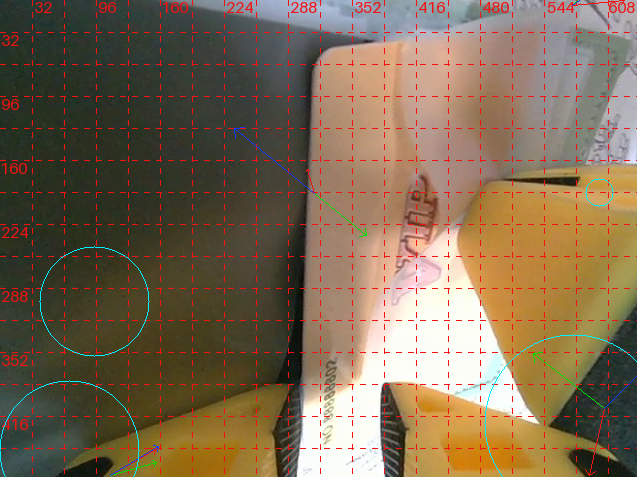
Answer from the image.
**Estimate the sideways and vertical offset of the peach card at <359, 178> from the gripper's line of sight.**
right: 0.3cm; up: 4.5cm

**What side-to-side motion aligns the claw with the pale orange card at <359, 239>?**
right: 0.3cm

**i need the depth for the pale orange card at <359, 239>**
8.3cm

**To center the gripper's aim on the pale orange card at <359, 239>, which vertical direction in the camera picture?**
up

